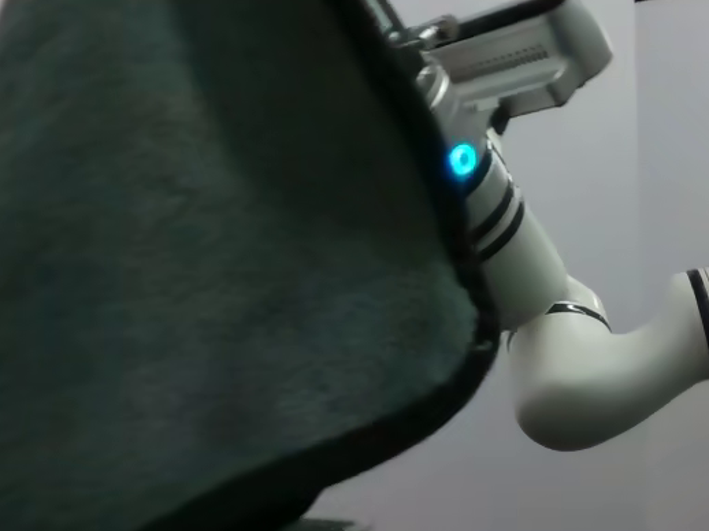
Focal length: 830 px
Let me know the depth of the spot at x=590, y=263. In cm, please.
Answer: 76.2 centimeters.
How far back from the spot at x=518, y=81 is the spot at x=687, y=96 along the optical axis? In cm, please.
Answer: 107.4 centimeters.
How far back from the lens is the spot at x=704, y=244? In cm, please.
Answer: 128.2 centimeters.
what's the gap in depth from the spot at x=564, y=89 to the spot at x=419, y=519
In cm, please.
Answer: 46.5 centimeters.
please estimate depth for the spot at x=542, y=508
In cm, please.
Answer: 73.0 centimeters.
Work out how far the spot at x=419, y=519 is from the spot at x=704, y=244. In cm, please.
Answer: 76.0 centimeters.
